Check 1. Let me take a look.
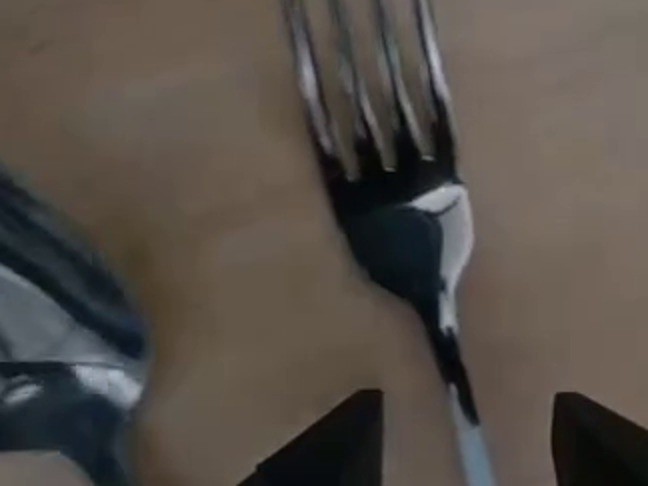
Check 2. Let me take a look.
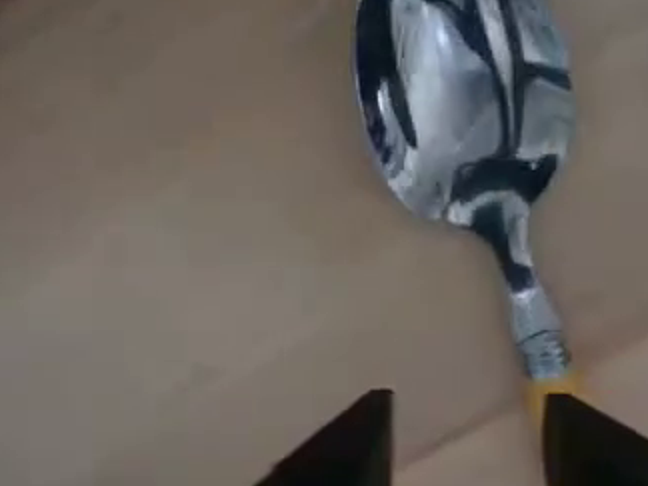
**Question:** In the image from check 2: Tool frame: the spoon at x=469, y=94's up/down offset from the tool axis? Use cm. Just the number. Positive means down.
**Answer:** -5.2

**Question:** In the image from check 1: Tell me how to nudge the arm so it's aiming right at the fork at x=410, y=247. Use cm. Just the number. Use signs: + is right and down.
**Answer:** [-1.1, -2.9]

